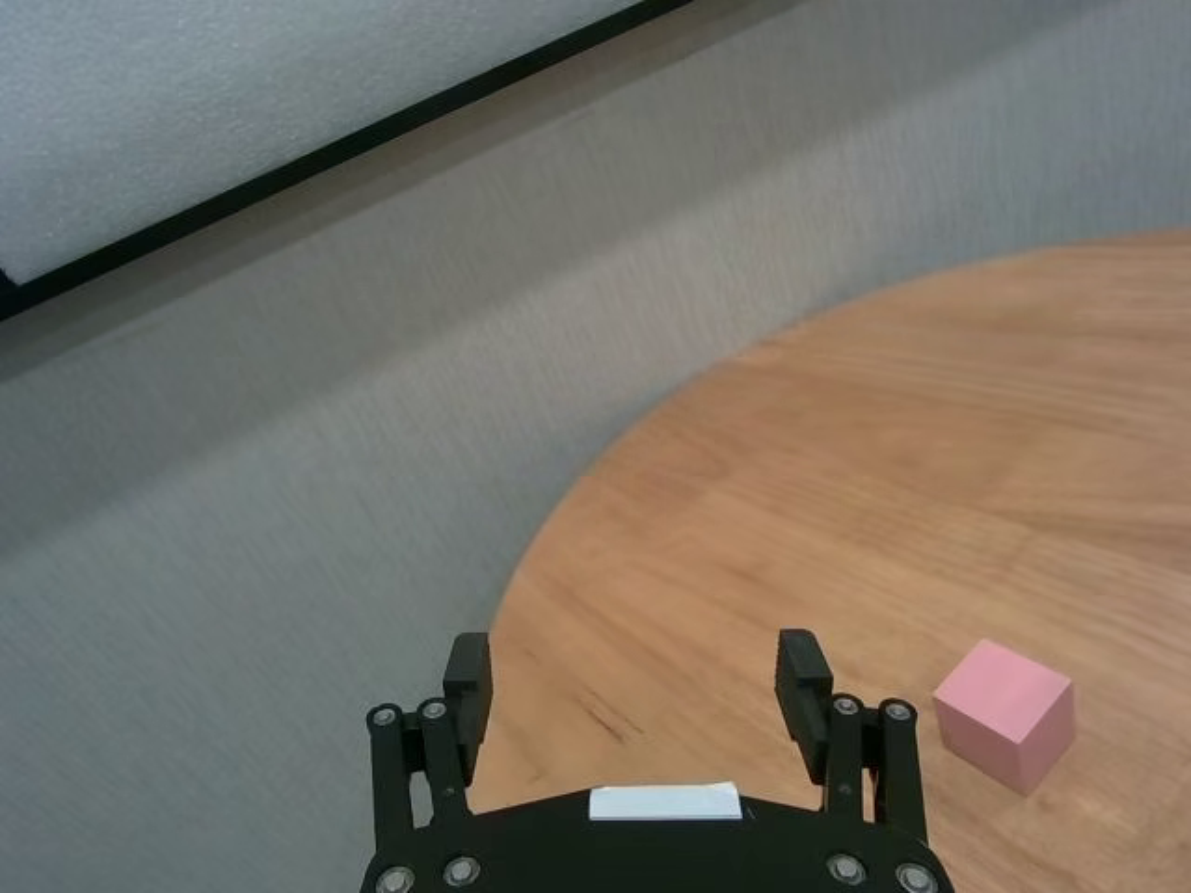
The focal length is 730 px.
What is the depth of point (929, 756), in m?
0.26
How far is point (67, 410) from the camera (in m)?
0.42
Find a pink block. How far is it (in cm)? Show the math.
Location: (1002, 706)
Edges: (973, 762), (1037, 664)
Span in pixels = √((1037 − 973)² + (762 − 664)²) = 117 px
Real span ≈ 4.0 cm
Depth = focal length × real span ÷ span in pixels = 730 × 4.0 ÷ 117 = 25.0 cm
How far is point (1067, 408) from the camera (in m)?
0.38
